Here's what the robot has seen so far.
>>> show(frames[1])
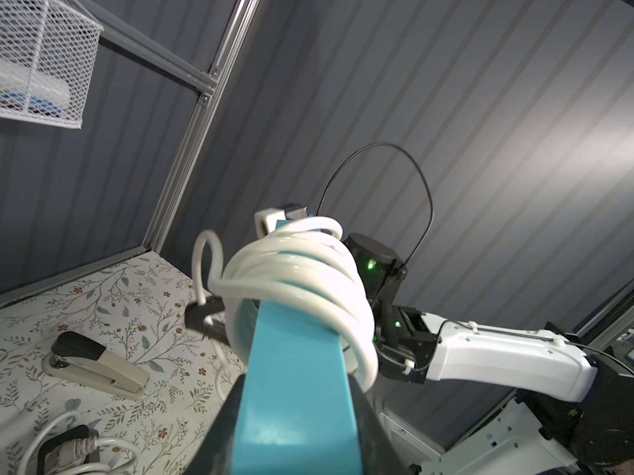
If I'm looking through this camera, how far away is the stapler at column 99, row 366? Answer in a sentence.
By my estimate, the stapler at column 99, row 366 is 37.8 cm from the camera.
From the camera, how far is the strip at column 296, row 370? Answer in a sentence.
The camera sees the strip at column 296, row 370 at a depth of 7.5 cm.
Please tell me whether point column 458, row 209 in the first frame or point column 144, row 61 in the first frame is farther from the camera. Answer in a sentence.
Of the two, point column 458, row 209 in the first frame and point column 144, row 61 in the first frame, the farther is point column 458, row 209 in the first frame.
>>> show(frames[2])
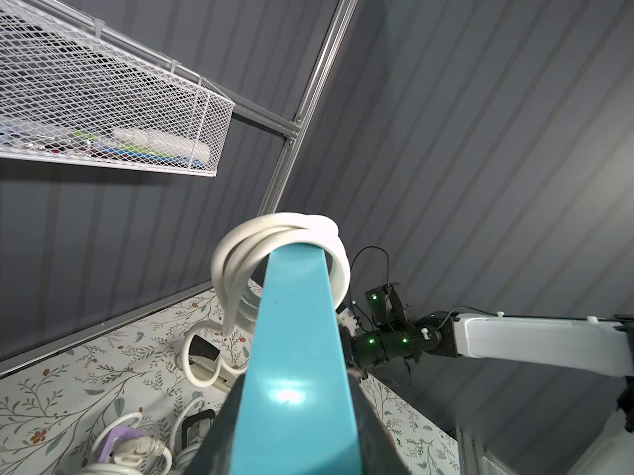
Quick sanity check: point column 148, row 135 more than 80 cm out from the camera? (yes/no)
no
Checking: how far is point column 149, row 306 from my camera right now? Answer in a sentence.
In this image, the depth of point column 149, row 306 is roughly 56.8 cm.
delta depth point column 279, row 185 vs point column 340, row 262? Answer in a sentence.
From the viewpoint, point column 279, row 185 is farther than point column 340, row 262 by approximately 64.6 cm.
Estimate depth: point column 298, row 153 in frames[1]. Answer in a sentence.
Looking through the camera, point column 298, row 153 in frames[1] is about 64.8 cm away.
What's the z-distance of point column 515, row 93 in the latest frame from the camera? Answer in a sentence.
By my estimate, point column 515, row 93 in the latest frame is 58.4 cm from the camera.
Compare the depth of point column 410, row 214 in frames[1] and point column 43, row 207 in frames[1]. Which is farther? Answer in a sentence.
Depth comparison of point column 410, row 214 in frames[1] and point column 43, row 207 in frames[1]: the farther is point column 410, row 214 in frames[1].
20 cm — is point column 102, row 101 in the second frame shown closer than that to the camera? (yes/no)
no
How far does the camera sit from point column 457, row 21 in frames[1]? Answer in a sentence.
The camera is separated from point column 457, row 21 in frames[1] by 55.4 cm.
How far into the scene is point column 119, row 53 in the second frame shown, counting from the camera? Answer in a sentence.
The distance from the camera to point column 119, row 53 in the second frame shown is 28.7 cm.
